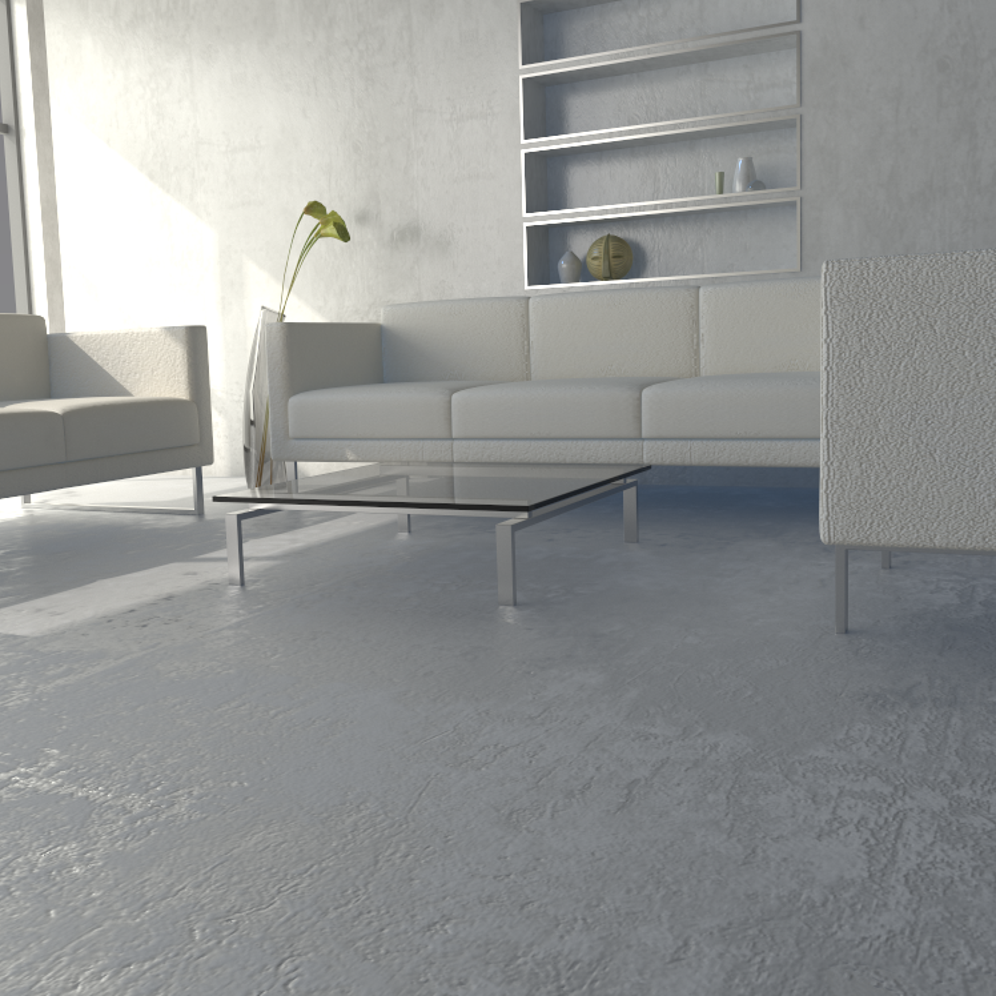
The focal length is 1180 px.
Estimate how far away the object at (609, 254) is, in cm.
411.3
